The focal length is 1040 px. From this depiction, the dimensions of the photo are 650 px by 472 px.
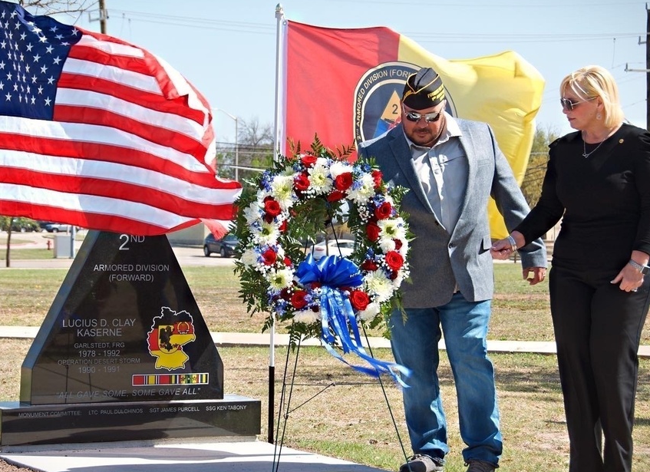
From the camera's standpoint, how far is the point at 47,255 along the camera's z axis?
173 feet

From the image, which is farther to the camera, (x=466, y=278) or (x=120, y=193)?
(x=120, y=193)

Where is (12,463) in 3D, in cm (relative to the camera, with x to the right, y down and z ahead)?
(-199, 145, 663)

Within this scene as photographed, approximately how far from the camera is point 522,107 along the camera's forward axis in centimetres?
827

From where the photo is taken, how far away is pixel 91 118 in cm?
754

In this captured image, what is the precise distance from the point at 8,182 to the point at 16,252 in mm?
50974

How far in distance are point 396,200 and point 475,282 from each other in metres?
0.68

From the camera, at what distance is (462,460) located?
23.4 ft

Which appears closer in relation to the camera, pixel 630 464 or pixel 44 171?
pixel 630 464

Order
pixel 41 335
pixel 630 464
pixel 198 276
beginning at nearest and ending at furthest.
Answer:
pixel 630 464 → pixel 41 335 → pixel 198 276

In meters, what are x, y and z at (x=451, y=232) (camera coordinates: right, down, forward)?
(0.76, -0.02, 6.23)

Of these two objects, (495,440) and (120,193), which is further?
(120,193)

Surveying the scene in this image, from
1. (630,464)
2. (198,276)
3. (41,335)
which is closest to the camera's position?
(630,464)

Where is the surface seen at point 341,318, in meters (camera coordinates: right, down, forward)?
(0.09, 0.47, 5.87)

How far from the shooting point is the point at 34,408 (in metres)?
7.07

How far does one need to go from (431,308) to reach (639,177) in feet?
4.83

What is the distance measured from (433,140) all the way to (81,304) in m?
2.85

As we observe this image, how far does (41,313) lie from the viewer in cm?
1918

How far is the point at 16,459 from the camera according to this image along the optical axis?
22.0 ft

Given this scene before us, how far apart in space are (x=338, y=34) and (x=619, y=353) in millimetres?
3618

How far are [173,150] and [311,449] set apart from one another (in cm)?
243

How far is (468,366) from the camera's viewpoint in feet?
20.4

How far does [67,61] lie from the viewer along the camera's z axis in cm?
747
